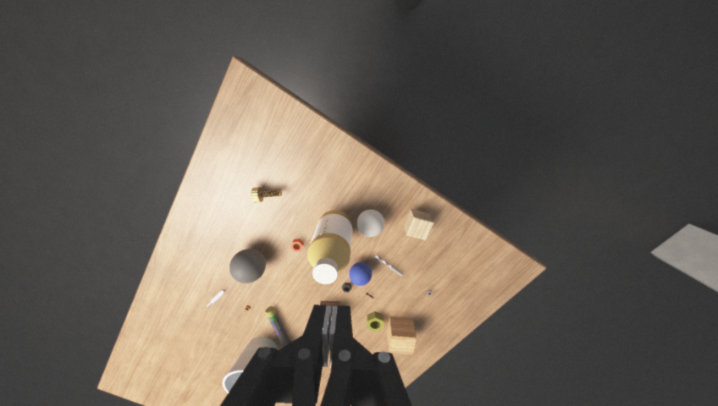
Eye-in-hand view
The camera sees the cube at pixel (418, 224) at a depth of 39.3 cm.
The range offset of the nut at pixel (295, 247) beyond the bottle at pixel (330, 245) is 11.1 cm.
Measured in 3D, the distance from the ball at pixel (371, 222) to the surface at (218, 250) is 28.2 cm.
In the real scene, the bolt at pixel (261, 194) and the surface at (354, 71) are separated by 70.4 cm, point to point.
From the nut at pixel (295, 247) to the surface at (122, 141) it is 107.0 cm.
The surface at (122, 141) lies at roughly 103.5 cm from the camera.
